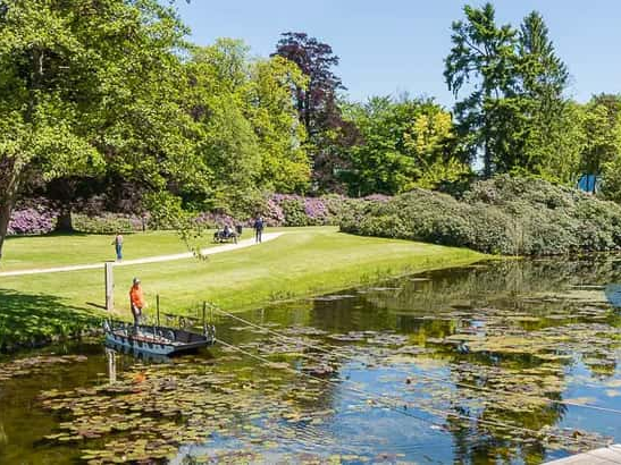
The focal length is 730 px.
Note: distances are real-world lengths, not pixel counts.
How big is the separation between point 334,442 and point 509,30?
61023 millimetres

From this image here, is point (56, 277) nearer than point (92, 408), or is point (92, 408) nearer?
point (92, 408)

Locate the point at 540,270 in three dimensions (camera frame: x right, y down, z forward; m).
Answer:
(13.93, 2.30, 43.77)

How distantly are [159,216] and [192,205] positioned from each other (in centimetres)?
403

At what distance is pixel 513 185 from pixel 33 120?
47.2 meters

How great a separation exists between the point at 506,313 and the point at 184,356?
1258 centimetres

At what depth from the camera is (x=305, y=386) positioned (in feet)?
52.6

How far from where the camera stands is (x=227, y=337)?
2211cm

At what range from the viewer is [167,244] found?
149ft

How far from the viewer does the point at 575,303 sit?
28806 mm

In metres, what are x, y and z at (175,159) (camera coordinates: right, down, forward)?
(-3.82, -2.07, 20.87)

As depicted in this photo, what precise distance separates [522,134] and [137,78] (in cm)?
5156

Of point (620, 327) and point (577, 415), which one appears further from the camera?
point (620, 327)

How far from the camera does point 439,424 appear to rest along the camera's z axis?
13157mm

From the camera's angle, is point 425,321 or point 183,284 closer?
point 425,321

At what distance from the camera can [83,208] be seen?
48.7 metres

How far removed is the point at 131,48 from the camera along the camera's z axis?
773 inches

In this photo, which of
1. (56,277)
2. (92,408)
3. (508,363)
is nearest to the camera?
(92,408)

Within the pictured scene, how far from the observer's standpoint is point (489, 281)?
1474 inches

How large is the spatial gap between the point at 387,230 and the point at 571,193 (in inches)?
674

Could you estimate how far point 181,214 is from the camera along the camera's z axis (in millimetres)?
21071

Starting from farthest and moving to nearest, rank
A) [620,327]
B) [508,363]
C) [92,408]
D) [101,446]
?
[620,327]
[508,363]
[92,408]
[101,446]

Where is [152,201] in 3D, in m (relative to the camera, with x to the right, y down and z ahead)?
(-4.46, -0.88, 20.90)
